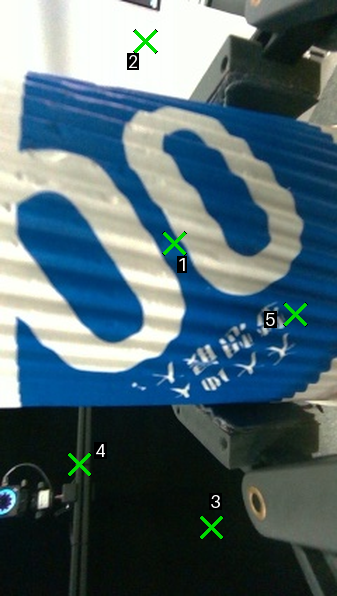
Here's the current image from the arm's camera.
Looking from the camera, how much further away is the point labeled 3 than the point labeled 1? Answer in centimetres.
85.4 centimetres

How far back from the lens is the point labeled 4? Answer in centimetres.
89.0 centimetres

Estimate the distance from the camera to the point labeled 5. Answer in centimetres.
5.7 centimetres

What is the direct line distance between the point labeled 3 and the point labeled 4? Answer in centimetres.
43.7 centimetres

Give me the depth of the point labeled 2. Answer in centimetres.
132.2 centimetres

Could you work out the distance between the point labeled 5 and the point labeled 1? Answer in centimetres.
2.7 centimetres

